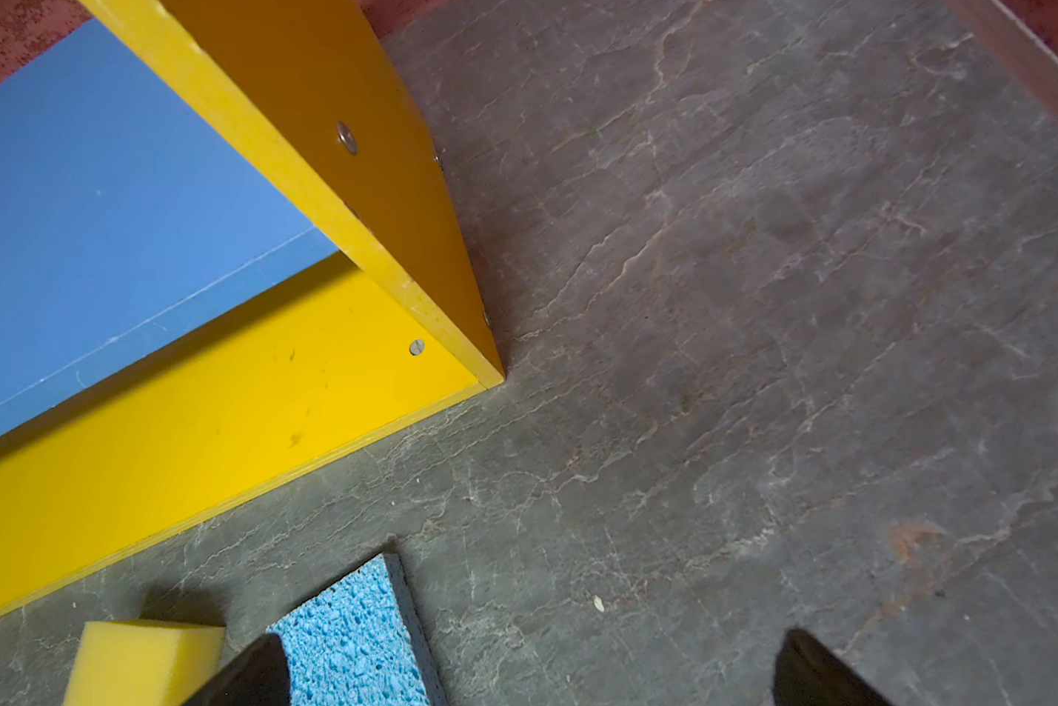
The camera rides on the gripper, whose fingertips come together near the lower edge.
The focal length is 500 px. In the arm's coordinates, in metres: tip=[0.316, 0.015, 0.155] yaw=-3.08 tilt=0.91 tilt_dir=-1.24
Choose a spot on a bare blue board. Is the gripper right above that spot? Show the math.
Bare blue board: pixel (75, 224)
Where the gripper would land: (629, 637)
Offset right in the image ≈ -0.184 m
Offset up in the image ≈ 0.137 m
Image right, in the arm's axes = (cos(yaw), sin(yaw)) = (cos(-3.08), sin(-3.08)) = (-0.998, -0.062)
Image up, in the arm's axes = (-sin(yaw), cos(yaw)) = (0.062, -0.998)
Move = offset right × image right + offset up × image up = -0.184 × (-0.998, -0.062) + 0.137 × (0.062, -0.998) = (0.192, -0.125) m
New position = tip + move = (0.316, 0.015) + (0.192, -0.125) = (0.508, -0.110) m
Length of the move = √(0.192² + (-0.125)²) = 0.229 m
Lined up (within 0.02 m)? 0.229 ≥ 0.02, so no
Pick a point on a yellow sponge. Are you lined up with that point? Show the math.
Yellow sponge: pixel (144, 663)
Where the gripper would land: (629, 637)
Offset right in the image ≈ -0.247 m
Offset up in the image ≈ -0.017 m
Image right, in the arm's axes = (cos(yaw), sin(yaw)) = (cos(-3.08), sin(-3.08)) = (-0.998, -0.062)
Image up, in the arm's axes = (-sin(yaw), cos(yaw)) = (0.062, -0.998)
Move = offset right × image right + offset up × image up = -0.247 × (-0.998, -0.062) + (-0.017) × (0.062, -0.998) = (0.245, 0.032) m
New position = tip + move = (0.316, 0.015) + (0.245, 0.032) = (0.561, 0.047) m
Length of the move = √(0.245² + 0.032²) = 0.247 m
Lined up (within 0.02 m)? 0.247 ≥ 0.02, so no
